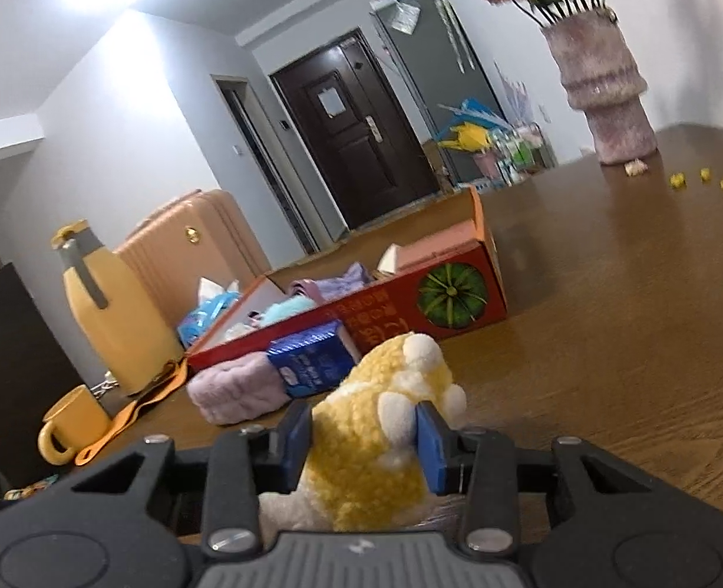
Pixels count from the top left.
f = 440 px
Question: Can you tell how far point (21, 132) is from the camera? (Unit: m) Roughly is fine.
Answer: 2.71 m.

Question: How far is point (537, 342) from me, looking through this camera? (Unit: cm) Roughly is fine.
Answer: 30 cm.

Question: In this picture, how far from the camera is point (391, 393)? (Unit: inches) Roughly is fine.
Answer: 6 in.

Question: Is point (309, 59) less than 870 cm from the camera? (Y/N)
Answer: Y.

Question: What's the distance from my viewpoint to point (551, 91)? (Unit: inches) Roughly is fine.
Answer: 59 in.

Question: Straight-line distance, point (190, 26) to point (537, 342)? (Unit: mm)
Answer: 4238 mm.

